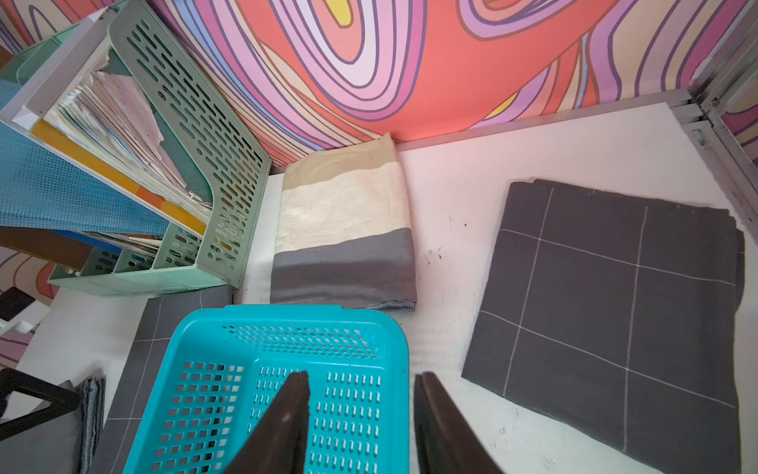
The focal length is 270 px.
Input: After going 0.07 meters forward, am I still short of the basket at pixel (286,318)? (Y/N)
Output: Y
Input: For the next grasp on the basket at pixel (286,318), shift left or shift right?
Output: Left
